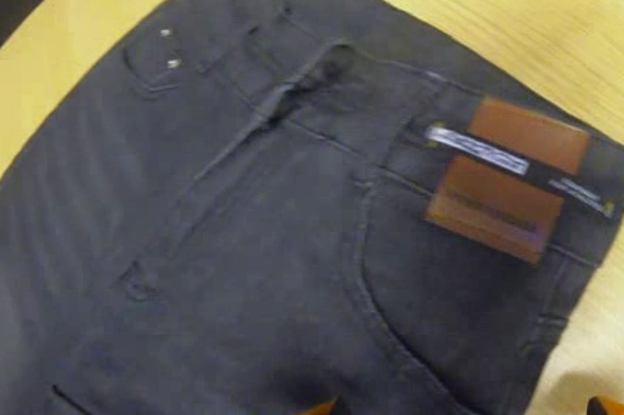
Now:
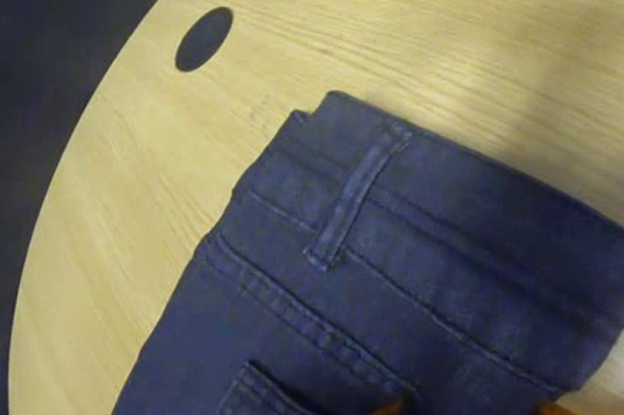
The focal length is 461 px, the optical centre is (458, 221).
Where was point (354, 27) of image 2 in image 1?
out of view
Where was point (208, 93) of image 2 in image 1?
out of view
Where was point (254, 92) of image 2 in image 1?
out of view
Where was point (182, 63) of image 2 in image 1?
out of view
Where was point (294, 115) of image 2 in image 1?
out of view
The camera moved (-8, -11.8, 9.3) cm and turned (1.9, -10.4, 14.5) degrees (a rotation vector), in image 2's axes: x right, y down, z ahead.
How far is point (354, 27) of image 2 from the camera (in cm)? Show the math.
In image 1: out of view, so can't triangulate
Depth ~ 20.3 cm
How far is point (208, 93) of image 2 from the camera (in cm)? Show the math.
In image 1: out of view, so can't triangulate
Depth ~ 22.9 cm
